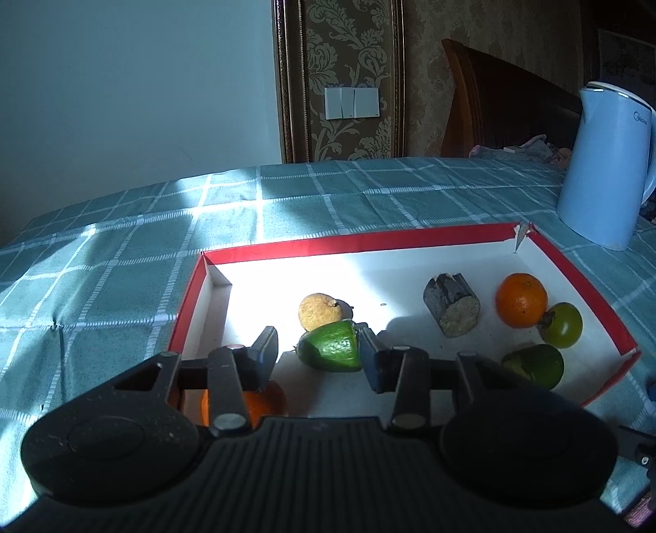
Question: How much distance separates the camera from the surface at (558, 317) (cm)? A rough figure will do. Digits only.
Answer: 17

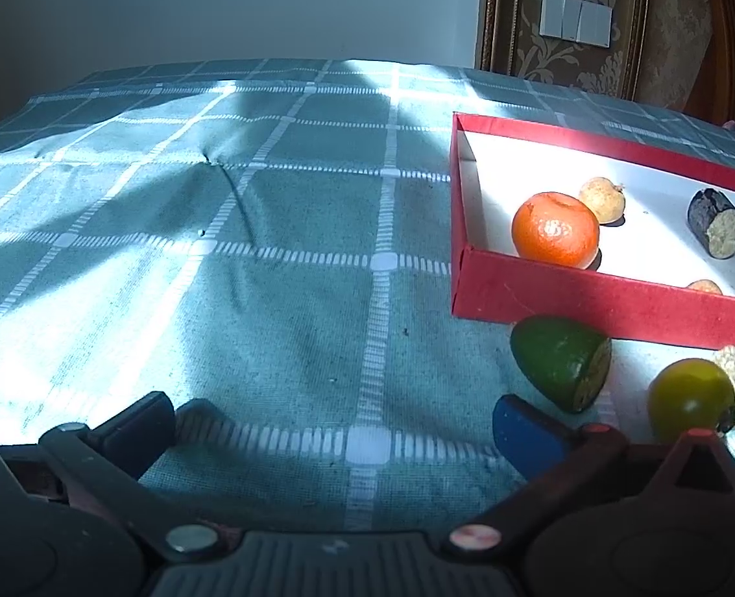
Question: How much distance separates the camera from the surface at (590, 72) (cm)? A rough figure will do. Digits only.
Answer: 84

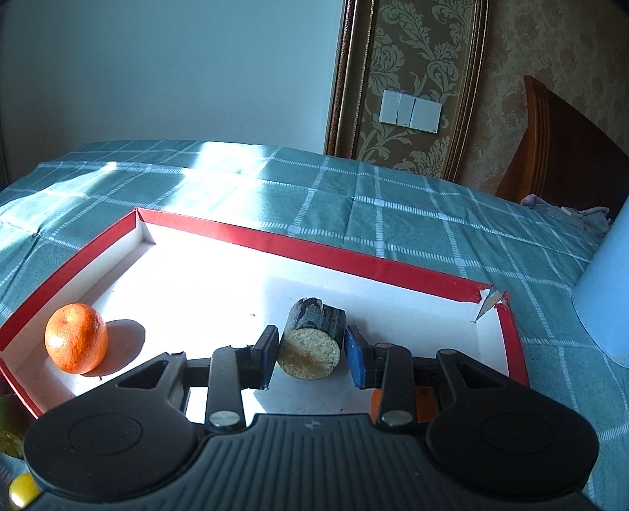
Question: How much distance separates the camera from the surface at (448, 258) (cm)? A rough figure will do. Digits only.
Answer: 29

